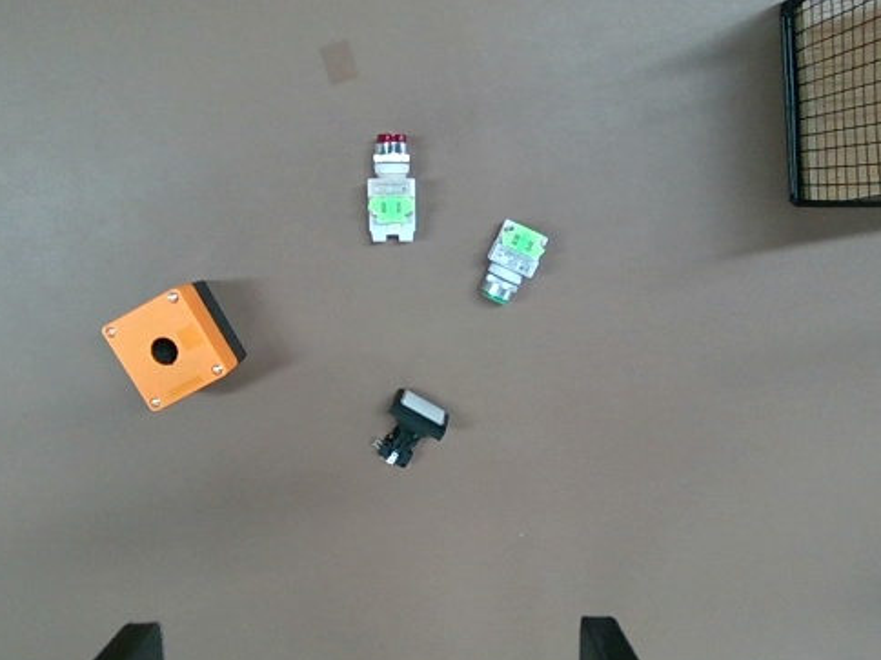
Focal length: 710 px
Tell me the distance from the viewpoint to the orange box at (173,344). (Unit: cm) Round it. 55 cm.
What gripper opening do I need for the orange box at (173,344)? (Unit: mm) 88 mm.
